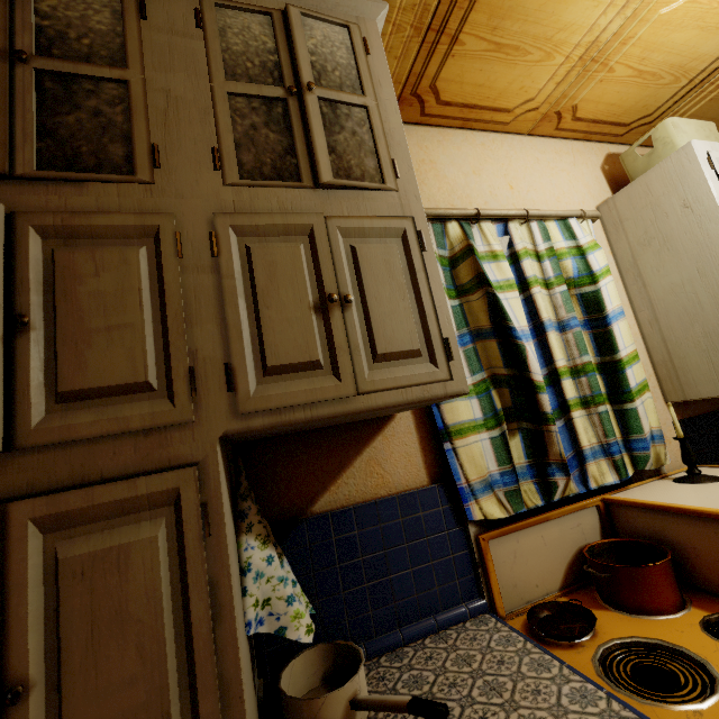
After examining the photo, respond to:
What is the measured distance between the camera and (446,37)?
141 cm

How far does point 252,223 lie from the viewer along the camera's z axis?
0.86m

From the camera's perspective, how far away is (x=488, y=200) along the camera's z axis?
181 centimetres

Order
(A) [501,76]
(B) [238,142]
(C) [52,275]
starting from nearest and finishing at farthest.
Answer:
1. (C) [52,275]
2. (B) [238,142]
3. (A) [501,76]

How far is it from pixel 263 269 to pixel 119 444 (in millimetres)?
467

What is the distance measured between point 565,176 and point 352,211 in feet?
5.59

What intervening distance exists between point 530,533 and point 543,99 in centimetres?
202

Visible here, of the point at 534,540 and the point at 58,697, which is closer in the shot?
the point at 58,697

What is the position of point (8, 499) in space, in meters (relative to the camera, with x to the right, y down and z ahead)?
(-0.61, 0.24, 0.62)

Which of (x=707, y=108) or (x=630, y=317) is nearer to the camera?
(x=630, y=317)

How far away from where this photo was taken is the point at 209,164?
2.89ft

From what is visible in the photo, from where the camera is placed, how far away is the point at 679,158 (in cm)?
164

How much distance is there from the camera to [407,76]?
1538 millimetres

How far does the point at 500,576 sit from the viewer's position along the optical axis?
4.26 feet

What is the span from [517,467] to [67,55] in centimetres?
186

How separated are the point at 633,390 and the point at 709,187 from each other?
0.93 meters

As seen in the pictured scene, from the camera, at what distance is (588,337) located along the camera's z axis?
1.72 meters

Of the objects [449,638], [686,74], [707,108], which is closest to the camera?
[449,638]

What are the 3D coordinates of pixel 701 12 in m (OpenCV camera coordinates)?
(1.43, -1.45, 1.51)

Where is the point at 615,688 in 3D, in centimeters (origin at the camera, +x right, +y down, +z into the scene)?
(63, 81, 88)

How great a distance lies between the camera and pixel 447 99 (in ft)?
5.53

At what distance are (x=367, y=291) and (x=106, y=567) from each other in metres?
0.76

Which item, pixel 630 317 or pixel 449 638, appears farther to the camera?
pixel 630 317
